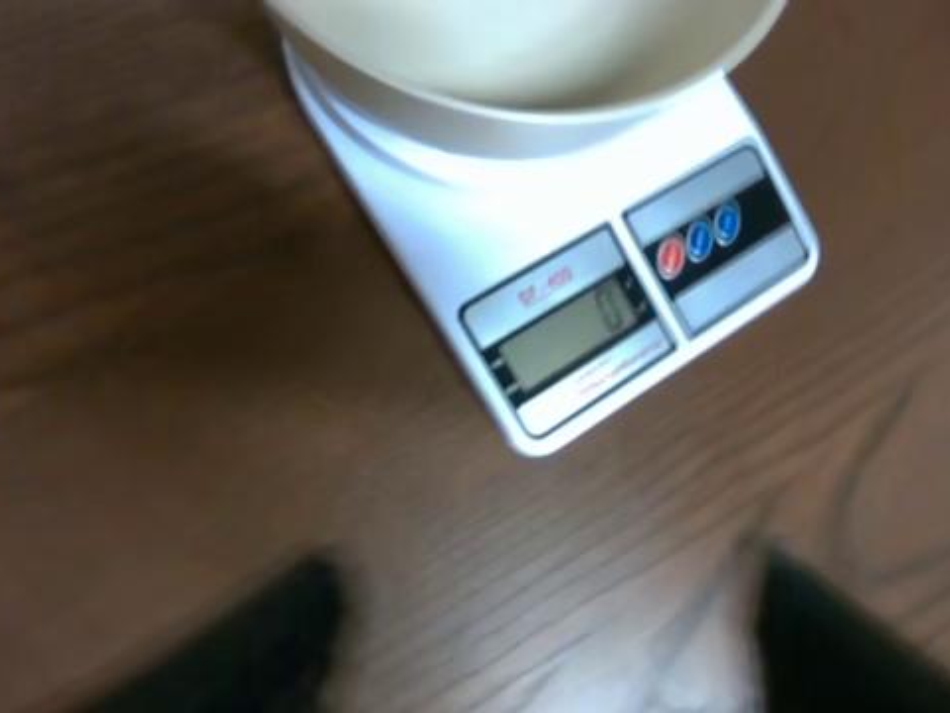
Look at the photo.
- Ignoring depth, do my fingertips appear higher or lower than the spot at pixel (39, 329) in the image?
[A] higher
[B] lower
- B
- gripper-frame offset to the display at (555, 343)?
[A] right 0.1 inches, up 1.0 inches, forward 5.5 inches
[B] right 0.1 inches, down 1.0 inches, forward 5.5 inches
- B
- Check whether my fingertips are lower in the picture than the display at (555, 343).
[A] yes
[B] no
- A
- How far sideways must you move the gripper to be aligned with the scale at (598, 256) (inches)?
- Right 0.7 inches
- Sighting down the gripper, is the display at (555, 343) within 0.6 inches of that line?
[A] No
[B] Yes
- A
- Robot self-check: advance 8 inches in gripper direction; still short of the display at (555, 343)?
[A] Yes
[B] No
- B
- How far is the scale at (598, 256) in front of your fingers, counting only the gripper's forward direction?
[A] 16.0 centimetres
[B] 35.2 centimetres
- A
